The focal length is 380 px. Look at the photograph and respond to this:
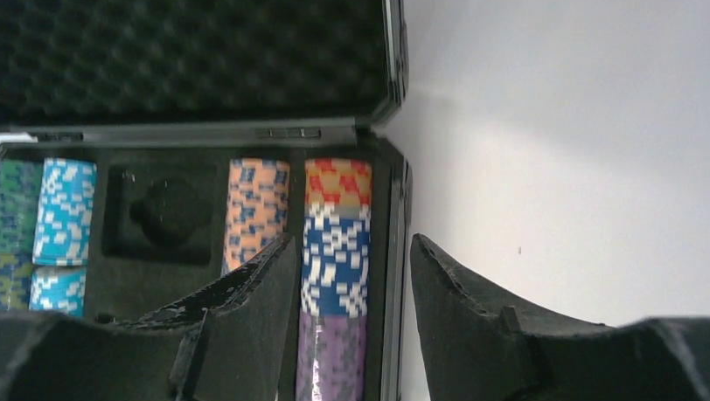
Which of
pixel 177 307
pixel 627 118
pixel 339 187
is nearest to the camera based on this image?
pixel 177 307

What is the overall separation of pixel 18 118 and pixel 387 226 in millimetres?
307

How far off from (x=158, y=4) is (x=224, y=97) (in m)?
0.065

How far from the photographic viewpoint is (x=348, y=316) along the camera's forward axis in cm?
20.4

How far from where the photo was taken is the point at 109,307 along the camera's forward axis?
261 mm

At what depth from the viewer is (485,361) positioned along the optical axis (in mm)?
66

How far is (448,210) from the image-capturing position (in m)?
0.255

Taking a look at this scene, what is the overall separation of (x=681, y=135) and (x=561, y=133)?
65mm

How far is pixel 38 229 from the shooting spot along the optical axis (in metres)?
0.261

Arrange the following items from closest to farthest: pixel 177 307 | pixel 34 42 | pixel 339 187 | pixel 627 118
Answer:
pixel 177 307 → pixel 339 187 → pixel 627 118 → pixel 34 42

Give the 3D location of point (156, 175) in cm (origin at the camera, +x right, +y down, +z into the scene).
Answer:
(-13.8, -1.8, 26.0)

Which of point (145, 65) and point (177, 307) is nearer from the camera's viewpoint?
point (177, 307)

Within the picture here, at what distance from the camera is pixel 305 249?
0.696 ft

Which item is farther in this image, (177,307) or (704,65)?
(704,65)

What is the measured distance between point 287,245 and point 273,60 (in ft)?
0.456

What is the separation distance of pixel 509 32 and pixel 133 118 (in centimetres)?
26.6

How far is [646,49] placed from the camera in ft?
0.750

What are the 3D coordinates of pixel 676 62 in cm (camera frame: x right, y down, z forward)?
(19.5, -8.4, 22.4)

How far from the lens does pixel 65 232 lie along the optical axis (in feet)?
0.857

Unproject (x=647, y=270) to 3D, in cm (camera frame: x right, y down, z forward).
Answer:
(17.5, 4.2, 22.2)

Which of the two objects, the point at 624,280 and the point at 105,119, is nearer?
the point at 624,280

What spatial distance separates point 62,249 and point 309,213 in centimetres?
18.6

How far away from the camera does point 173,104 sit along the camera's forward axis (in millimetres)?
255
